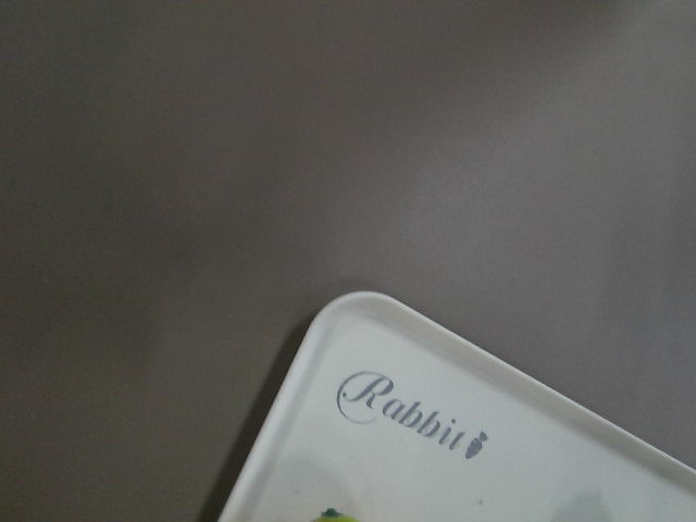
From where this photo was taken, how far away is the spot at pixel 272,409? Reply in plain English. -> The depth of the spot at pixel 272,409 is 24.1 centimeters.
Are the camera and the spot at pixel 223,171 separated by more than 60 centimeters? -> nope
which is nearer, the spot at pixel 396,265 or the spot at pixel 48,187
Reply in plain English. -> Of the spot at pixel 396,265 and the spot at pixel 48,187, the camera is closer to the spot at pixel 48,187.
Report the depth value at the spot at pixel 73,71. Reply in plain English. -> From where the picture was taken, the spot at pixel 73,71 is about 25.1 centimeters away.
